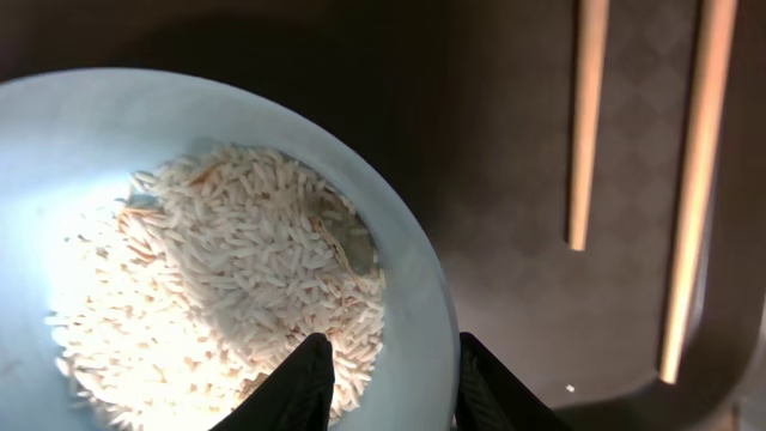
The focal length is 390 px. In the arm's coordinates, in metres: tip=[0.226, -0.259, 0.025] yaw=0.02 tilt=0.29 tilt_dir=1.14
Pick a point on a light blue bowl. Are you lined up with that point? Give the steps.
Light blue bowl: pixel (97, 123)
Going straight down, the gripper lands at: (375, 320)
Gap right in the picture ~ -0.062 m
Gap up in the picture ~ 0.055 m
Picture right, in the arm's axes = (cos(yaw), sin(yaw)) = (cos(0.02), sin(0.02)) = (1.000, 0.020)
Picture up, in the arm's axes = (-sin(yaw), cos(yaw)) = (-0.020, 1.000)
Move = gap right * picture right + gap up * picture up = -0.062 * (1.000, 0.020) + 0.055 * (-0.020, 1.000) = (-0.063, 0.054) m
Target = tip + move = (0.226, -0.259) + (-0.063, 0.054) = (0.163, -0.205) m
Distance to move = sqrt((-0.063)**2 + 0.054**2) = 0.083 m
Lined up (within 0.02 m)? 0.083 >= 0.02, so no
